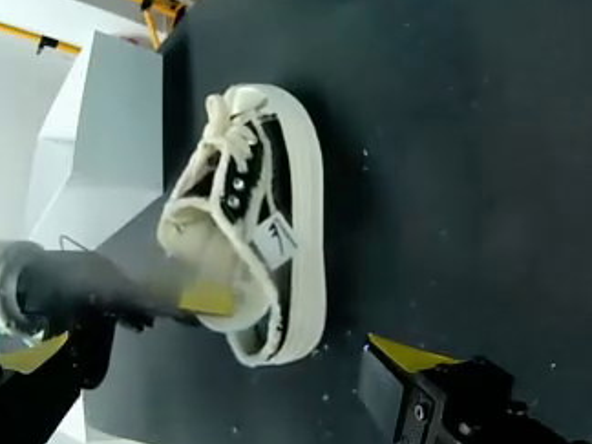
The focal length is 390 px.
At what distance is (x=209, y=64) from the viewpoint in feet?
1.68

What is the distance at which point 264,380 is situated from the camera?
34.2 cm

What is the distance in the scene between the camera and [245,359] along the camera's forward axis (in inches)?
11.63

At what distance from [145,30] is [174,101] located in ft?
6.39

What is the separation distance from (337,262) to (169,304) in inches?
5.42

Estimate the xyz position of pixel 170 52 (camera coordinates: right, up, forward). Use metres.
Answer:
(-0.214, 0.306, 0.615)

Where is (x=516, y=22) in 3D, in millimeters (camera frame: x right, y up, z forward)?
(172, 141, 225)

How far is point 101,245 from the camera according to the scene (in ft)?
2.21

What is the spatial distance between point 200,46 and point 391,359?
1.861ft

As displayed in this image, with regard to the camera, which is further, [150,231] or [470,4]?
[150,231]

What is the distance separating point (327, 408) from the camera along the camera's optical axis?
289 mm

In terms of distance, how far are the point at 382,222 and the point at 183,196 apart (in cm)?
16.4

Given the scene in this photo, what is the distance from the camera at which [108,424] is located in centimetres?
55.7

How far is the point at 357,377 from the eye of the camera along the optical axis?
27.3 cm

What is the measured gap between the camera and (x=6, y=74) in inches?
55.98

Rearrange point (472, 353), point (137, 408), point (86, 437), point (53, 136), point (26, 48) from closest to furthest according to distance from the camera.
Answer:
point (472, 353), point (137, 408), point (53, 136), point (86, 437), point (26, 48)

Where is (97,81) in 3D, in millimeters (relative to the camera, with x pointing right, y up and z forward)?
(-294, 216, 501)

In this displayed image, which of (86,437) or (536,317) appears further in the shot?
(86,437)

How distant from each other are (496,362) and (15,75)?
2129 mm

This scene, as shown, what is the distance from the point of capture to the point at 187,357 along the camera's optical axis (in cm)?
42.9

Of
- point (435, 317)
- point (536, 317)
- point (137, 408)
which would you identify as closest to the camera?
point (536, 317)

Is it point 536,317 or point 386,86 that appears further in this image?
point 386,86

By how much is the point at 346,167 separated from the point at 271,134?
69mm
